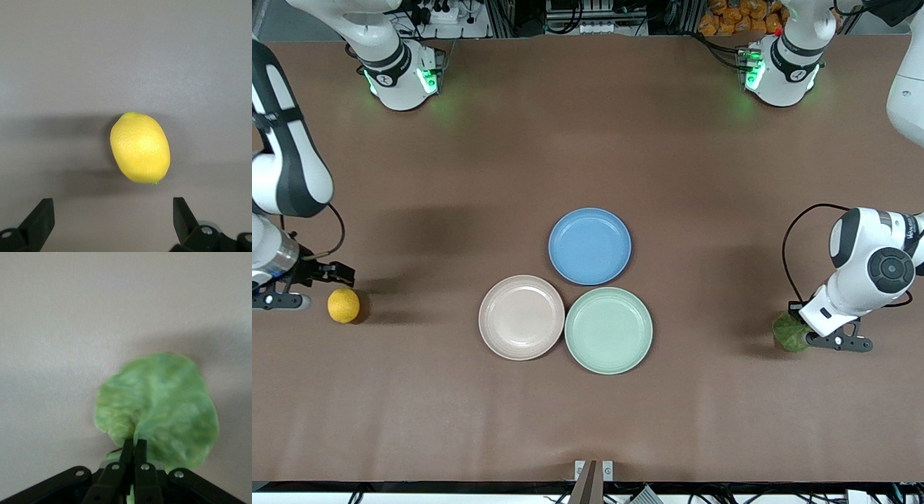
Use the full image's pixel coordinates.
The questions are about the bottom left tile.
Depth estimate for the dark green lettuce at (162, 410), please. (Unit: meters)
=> 0.153 m
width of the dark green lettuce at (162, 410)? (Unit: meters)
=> 0.096 m
